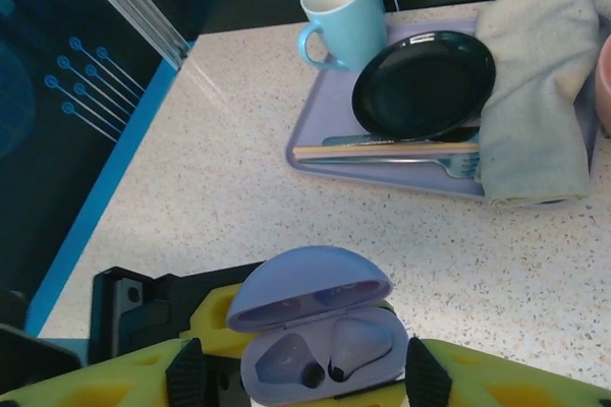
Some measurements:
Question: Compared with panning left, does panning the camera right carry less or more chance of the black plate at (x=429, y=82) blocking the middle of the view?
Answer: more

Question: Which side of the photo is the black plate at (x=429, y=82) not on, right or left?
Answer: left

